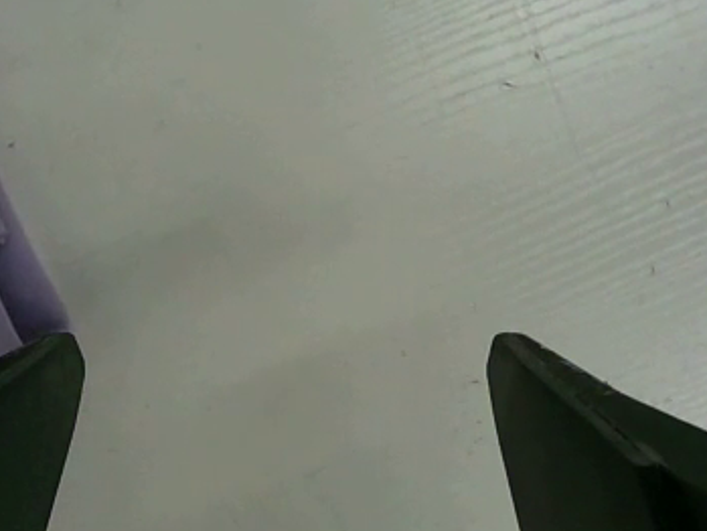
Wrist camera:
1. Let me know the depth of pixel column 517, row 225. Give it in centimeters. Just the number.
24.0
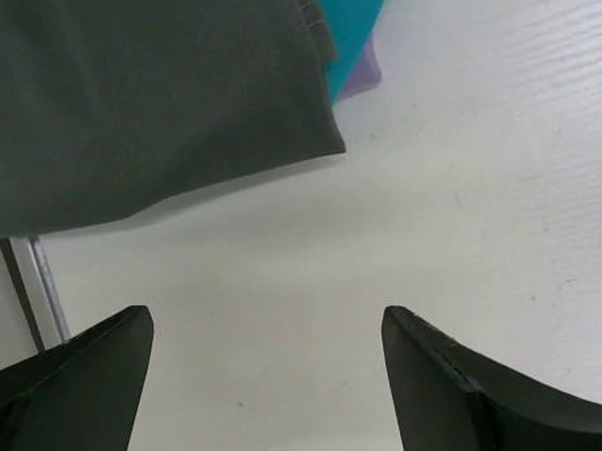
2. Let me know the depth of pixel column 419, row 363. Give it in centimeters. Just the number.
11.0
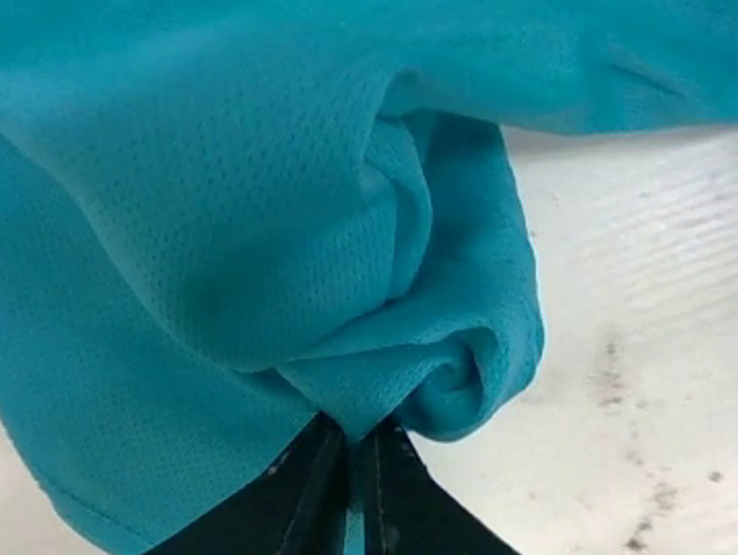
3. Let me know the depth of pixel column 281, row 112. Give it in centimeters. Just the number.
12.5
